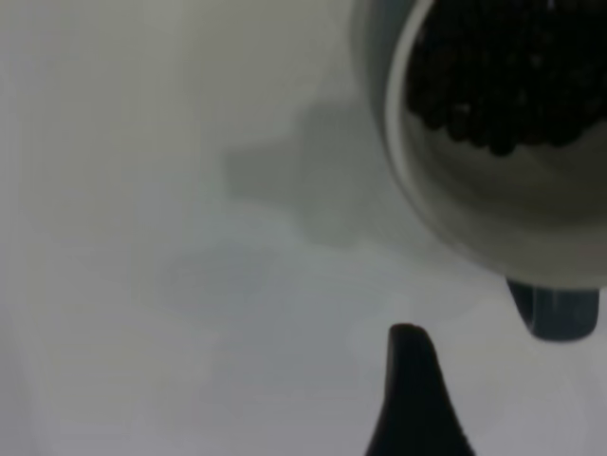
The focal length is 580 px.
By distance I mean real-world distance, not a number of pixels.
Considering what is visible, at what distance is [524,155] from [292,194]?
0.089 meters

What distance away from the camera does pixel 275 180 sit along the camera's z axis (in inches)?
9.23

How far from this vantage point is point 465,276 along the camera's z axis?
0.246m

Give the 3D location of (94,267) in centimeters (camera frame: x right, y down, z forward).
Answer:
(-9.7, 1.5, 26.4)

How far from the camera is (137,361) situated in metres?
0.288

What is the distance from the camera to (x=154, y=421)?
1.018ft

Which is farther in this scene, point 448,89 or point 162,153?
point 162,153

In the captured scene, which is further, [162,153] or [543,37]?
[162,153]

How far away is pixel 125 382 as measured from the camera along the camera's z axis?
0.969 feet

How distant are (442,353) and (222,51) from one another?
16.1 centimetres

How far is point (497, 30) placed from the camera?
19.5 centimetres

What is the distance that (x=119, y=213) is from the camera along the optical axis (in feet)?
0.816

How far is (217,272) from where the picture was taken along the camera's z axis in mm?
259

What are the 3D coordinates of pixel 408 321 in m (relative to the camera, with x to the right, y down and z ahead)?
(0.044, 0.039, 0.259)

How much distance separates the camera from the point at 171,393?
0.981 feet

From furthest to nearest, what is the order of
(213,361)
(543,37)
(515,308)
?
(213,361), (515,308), (543,37)

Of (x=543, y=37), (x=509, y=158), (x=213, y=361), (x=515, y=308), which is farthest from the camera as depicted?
(x=213, y=361)

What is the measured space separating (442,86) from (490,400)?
0.153 metres

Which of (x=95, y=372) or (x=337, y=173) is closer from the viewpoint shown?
(x=337, y=173)

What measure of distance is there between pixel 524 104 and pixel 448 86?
27 millimetres

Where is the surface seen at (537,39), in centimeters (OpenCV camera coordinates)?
(7.5, -6.5, 19.5)

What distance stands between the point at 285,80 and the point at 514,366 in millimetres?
163

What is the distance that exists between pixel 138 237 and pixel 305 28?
0.376 ft
